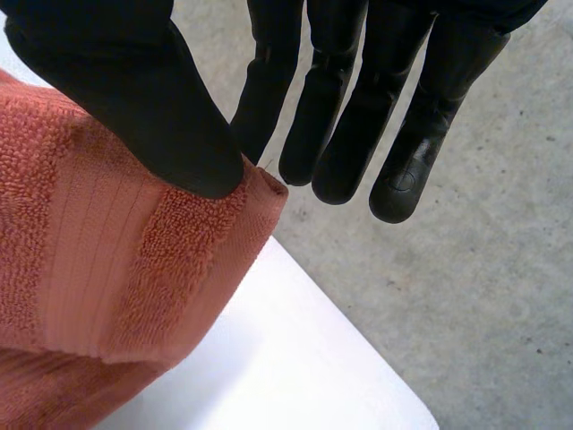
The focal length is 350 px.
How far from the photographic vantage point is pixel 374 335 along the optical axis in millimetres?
652

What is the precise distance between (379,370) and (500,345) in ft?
0.680

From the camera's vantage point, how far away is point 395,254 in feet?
2.057

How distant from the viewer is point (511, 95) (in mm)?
548

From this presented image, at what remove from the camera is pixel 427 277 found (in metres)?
0.613

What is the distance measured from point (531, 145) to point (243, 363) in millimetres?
533

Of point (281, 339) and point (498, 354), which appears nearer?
point (281, 339)

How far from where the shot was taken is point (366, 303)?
0.652 metres

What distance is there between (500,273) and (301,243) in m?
0.341

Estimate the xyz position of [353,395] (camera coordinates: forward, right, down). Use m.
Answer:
(0.476, 0.095, 0.249)

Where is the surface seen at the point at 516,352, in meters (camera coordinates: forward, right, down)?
(0.579, 0.386, 0.233)

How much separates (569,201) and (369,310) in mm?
363

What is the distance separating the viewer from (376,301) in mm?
645

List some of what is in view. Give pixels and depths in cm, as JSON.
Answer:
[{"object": "grey floor", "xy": [465, 295], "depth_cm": 59.6}]

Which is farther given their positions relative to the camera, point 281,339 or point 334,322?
point 334,322

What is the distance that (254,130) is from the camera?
150mm

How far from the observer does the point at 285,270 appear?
0.621 meters
